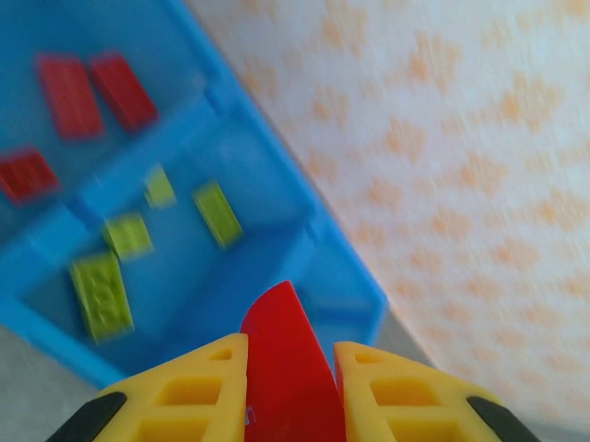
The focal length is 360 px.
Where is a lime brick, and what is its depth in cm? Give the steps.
Position in the image: (95, 273)
Endpoints: (91, 257), (115, 335)
Apparent size = √((115 − 91)² + (335 − 257)²) = 82 px
Real size ≈ 6.8 cm
Distance from the camera = focal length × real size ÷ apparent size = 360 × 6.8 ÷ 82 = 29.9 cm
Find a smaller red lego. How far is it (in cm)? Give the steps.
Position in the image: (120, 87)
Endpoints: (106, 101), (138, 80)
Apparent size = √((138 − 106)² + (101 − 80)²) = 38 px
Real size ≈ 3.6 cm
Distance from the camera = focal length × real size ÷ apparent size = 360 × 3.6 ÷ 38 = 34.1 cm
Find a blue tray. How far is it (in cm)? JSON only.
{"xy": [194, 289], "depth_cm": 37.6}
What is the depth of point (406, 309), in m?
0.675
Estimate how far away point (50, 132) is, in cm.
30.1
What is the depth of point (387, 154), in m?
0.446
